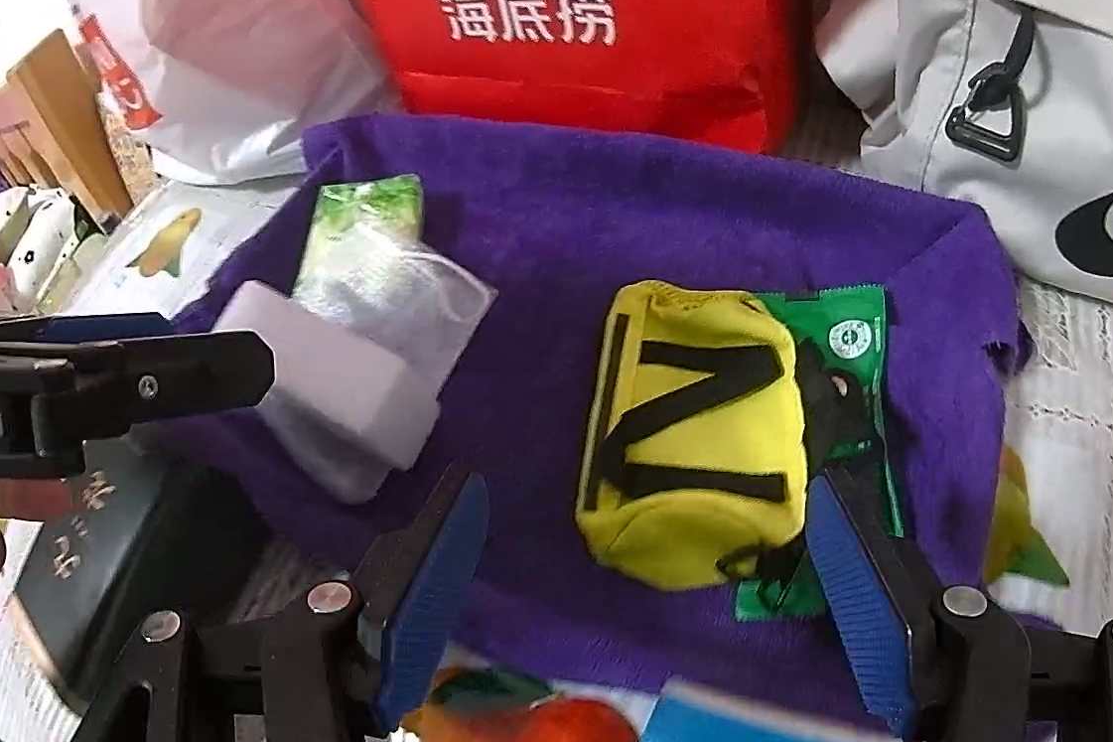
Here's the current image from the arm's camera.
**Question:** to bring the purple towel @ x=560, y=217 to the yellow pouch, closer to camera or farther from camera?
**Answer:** Closer.

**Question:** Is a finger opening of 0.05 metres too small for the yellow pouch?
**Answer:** Yes.

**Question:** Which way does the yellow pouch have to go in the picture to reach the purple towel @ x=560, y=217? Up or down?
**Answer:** Up.

